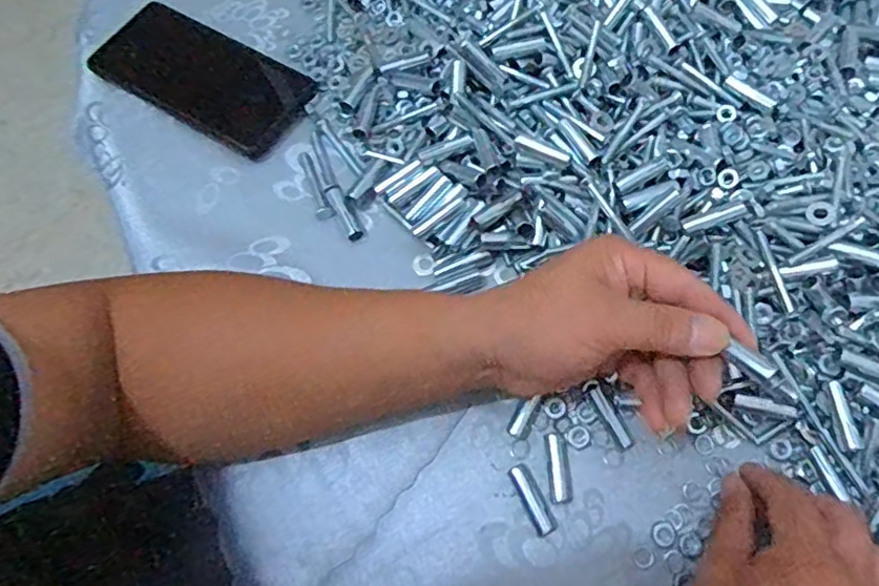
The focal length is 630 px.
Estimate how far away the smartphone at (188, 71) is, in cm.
48.0
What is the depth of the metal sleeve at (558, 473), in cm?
37.0
